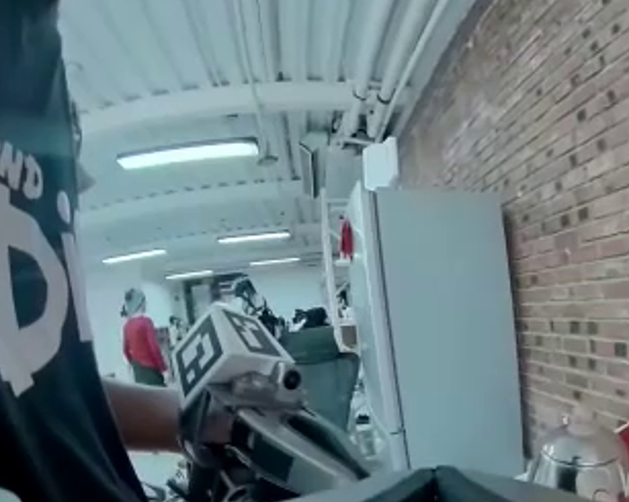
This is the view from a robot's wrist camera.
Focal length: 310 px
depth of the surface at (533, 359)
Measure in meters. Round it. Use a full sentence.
From the lens, the surface at (533, 359) is about 0.92 meters away.
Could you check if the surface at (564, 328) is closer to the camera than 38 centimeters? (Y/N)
N
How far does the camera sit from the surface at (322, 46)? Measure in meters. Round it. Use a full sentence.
The distance between the lens and the surface at (322, 46) is 2.05 meters.
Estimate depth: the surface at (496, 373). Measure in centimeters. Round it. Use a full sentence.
The surface at (496, 373) sits 94 centimeters from the camera.
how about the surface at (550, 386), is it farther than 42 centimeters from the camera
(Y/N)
Y
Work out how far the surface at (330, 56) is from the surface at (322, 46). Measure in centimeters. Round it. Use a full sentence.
The estimated distance from the surface at (322, 46) to the surface at (330, 56) is 9 centimeters.
